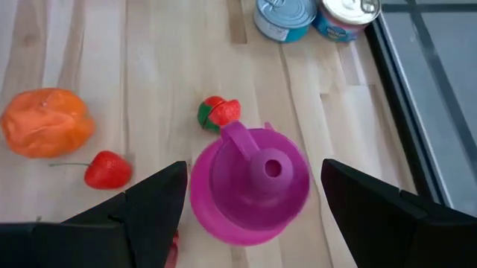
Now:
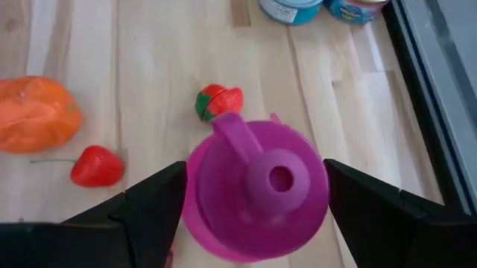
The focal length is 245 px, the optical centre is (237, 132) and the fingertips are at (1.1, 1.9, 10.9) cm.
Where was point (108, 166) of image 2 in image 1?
[118, 169]
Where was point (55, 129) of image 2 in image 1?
[72, 136]
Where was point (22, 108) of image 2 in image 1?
[44, 117]
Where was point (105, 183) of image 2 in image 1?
[115, 185]
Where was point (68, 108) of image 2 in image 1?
[84, 117]
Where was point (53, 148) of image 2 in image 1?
[68, 153]
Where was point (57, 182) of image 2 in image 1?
[71, 183]
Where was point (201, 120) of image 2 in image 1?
[203, 128]
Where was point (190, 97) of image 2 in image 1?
[192, 108]
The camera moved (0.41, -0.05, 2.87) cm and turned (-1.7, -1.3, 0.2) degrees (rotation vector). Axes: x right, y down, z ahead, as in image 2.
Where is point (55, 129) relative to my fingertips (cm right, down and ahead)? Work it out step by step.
Match in image 1: (72, 136)
Lens distortion: small
Without the rotation = (72, 136) rotated by (1.7, 1.3, -0.2) degrees = (80, 129)
Parallax in x = 80 - 55 = 25 px
Pixels from centre = 80 - 237 = -157 px
Depth = (focal length * move right - pixels from centre * move ahead) / parallax = (245 * 0.41 - (-157) * 2.87) / 25 = (100.45 - (-450.59)) / 25 = 551.04 / 25 = 22.0 cm
Right of the camera ≈ -16.6 cm
Down from the camera ≈ -0.3 cm
Offset = (right, down, depth) - fingertips = (-16.6, -0.3, 22.0) - (1.1, 1.9, 10.9) = (-17.7, -2.2, 11.1) cm
Would the fingertips close on that exact spot? no
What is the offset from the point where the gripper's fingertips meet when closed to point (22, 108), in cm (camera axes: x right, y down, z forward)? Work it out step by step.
Match in image 1: (44, 117)
Lens distortion: small
Without the rotation = (44, 117) rotated by (1.7, 1.3, -0.2) degrees = (52, 111)
Parallax in x = 52 - 22 = 30 px
Pixels from centre = 52 - 237 = -185 px
Depth = (focal length * move right - pixels from centre * move ahead) / parallax = (245 * 0.41 - (-185) * 2.87) / 30 = (100.45 - (-530.95)) / 30 = 631.4 / 30 = 21.0 cm
Right of the camera ≈ -18.7 cm
Down from the camera ≈ -2.1 cm
Offset = (right, down, depth) - fingertips = (-18.7, -2.1, 21.0) - (1.1, 1.9, 10.9) = (-19.8, -4.0, 10.1) cm
Would the fingertips close on that exact spot? no
